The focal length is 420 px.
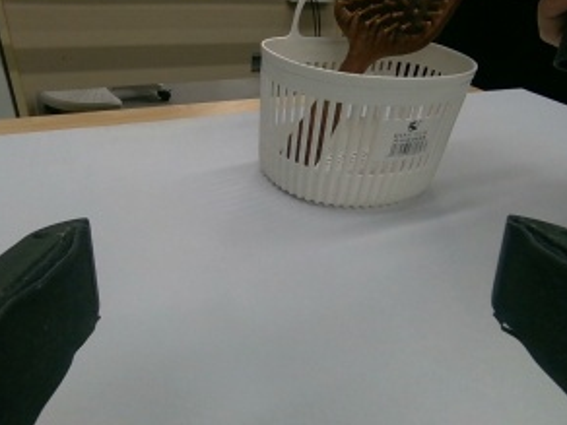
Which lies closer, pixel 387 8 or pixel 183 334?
pixel 183 334

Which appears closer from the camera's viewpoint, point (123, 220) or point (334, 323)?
point (334, 323)

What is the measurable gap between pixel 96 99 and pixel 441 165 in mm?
1747

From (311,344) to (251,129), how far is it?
27.3cm

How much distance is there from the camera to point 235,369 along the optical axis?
19.4 cm

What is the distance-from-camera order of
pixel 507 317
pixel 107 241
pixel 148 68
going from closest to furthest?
1. pixel 507 317
2. pixel 107 241
3. pixel 148 68

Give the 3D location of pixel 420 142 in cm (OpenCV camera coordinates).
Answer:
(9.4, -4.9, 30.0)

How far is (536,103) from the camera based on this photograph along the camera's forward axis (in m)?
0.60

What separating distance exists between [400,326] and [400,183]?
12.3 cm

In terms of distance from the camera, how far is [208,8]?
4.488ft

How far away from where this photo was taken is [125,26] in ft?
4.20

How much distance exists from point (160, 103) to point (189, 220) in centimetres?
197.0

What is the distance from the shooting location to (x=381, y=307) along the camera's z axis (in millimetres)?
239

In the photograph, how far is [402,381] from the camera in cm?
20.0

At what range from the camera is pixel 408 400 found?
0.19 meters

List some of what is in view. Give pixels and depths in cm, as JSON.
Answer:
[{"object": "basket", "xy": [367, 121], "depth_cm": 27.7}, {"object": "brush", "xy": [383, 14], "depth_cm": 29.8}]

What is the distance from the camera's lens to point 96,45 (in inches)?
50.08

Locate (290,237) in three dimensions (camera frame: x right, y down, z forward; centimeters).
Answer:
(0.4, 1.7, 28.4)
